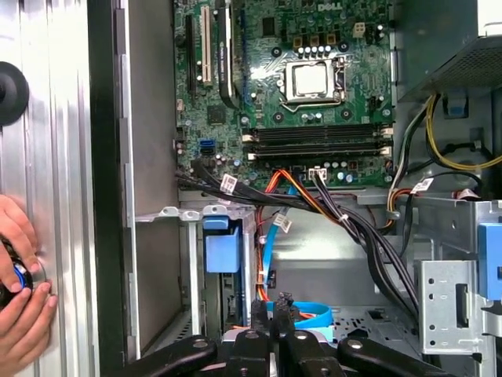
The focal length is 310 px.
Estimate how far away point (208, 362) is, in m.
0.103
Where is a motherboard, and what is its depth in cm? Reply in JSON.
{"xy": [283, 80], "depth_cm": 35.0}
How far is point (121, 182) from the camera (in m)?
0.213
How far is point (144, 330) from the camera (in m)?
0.263
